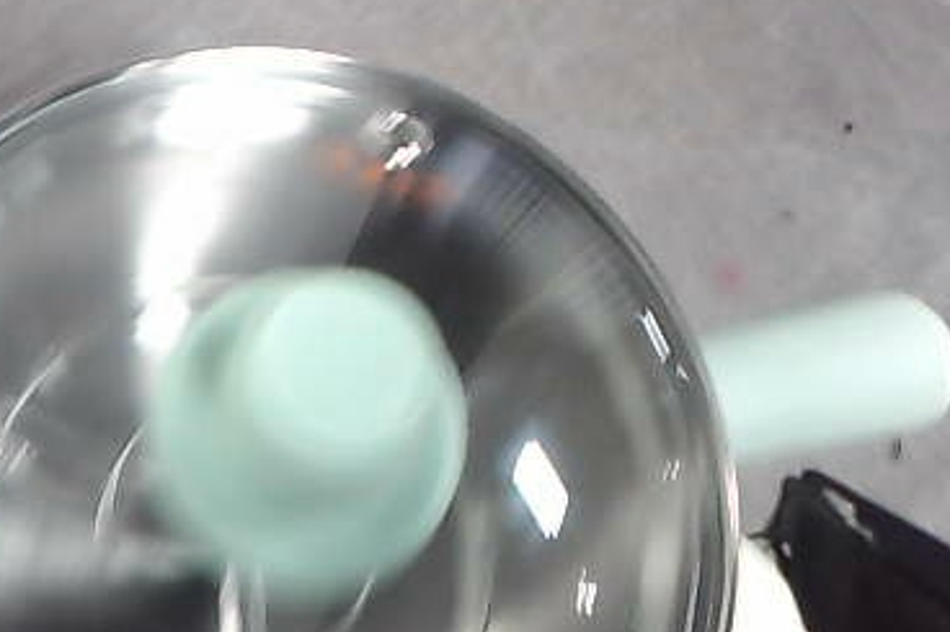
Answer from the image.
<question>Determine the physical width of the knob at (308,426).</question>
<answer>1.8 inches.</answer>
